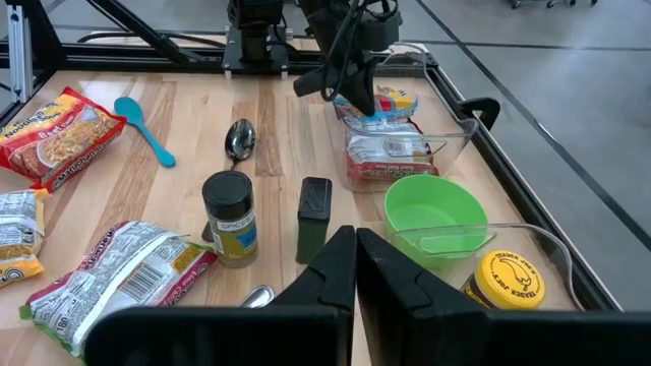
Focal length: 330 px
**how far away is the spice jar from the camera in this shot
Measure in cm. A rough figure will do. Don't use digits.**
thirty centimetres

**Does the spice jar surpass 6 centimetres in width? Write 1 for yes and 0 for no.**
0

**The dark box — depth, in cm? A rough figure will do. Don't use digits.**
thirty-two centimetres

